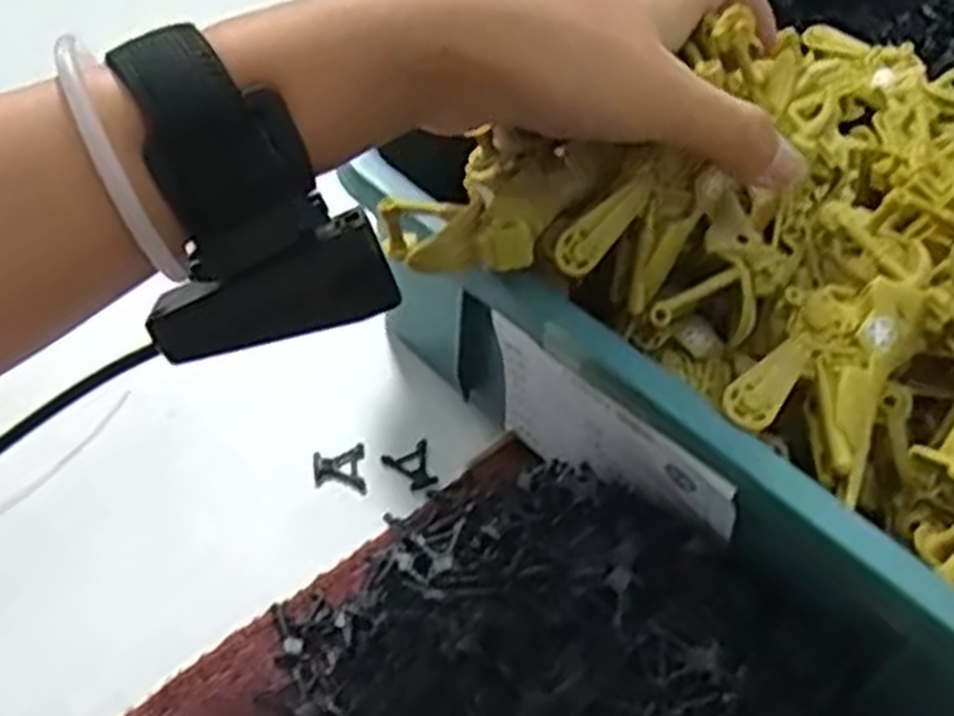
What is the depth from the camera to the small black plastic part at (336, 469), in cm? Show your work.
Edges: (312, 457), (364, 457)
Physical size parallel to the image plane ≈ 2.1 cm
Size in pixels = 364 − 312 = 52 px
Focal length ≈ 960 px
Distance from the camera = focal length × physical size ÷ size in pixels = 960 × 2.1 ÷ 52 = 38.8 cm
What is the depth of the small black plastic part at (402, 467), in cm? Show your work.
Edges: (381, 461), (427, 441)
Physical size parallel to the image plane ≈ 2.0 cm
Size in pixels = √((427 − 381)² + (461 − 441)²) = 50 px
Distance from the camera = focal length × physical size ÷ size in pixels = 960 × 2.0 ÷ 50 = 38.4 cm
